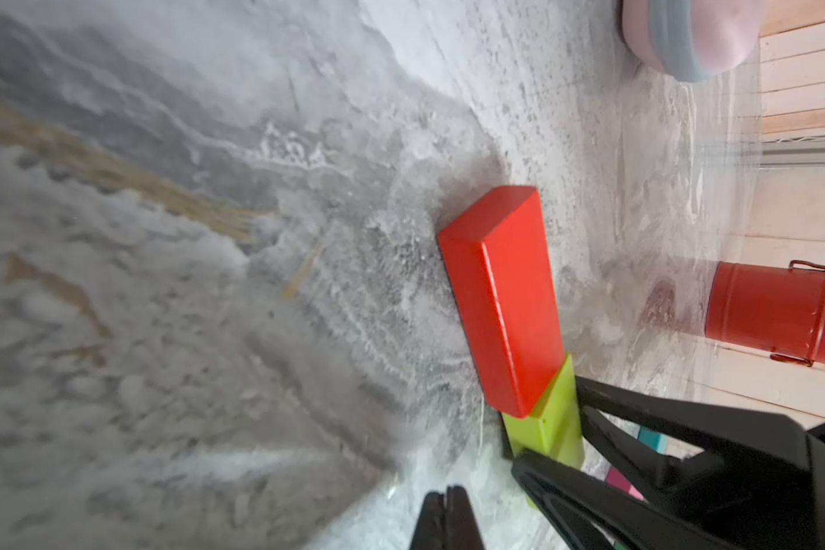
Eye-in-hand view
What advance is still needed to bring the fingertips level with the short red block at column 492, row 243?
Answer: roughly 0.9in
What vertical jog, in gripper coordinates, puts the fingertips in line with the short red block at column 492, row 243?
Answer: up 2.2in
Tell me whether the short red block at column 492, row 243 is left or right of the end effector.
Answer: right
